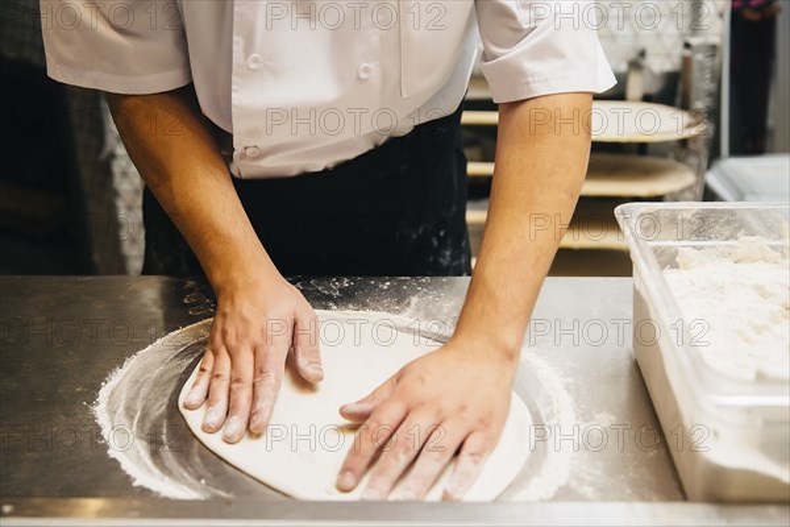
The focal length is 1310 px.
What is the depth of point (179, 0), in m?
1.35
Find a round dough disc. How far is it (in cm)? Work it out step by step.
Pixel: (323, 427)
Opposite edges: (186, 419), (528, 411)
Apparent size = √((528 − 186)² + (419 − 411)²) = 342 px
Real size ≈ 31.2 cm
Depth = focal length × real size / apparent size = 1310 × 31.2 / 342 = 119.5 cm
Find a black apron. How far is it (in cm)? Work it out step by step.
Pixel: (352, 214)
Opposite edges: (146, 248), (465, 195)
Apparent size = √((465 − 146)² + (248 − 195)²) = 323 px
Real size ≈ 37.9 cm
Depth = focal length × real size / apparent size = 1310 × 37.9 / 323 = 153.7 cm
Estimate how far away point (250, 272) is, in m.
1.32
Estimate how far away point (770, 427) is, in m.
1.00
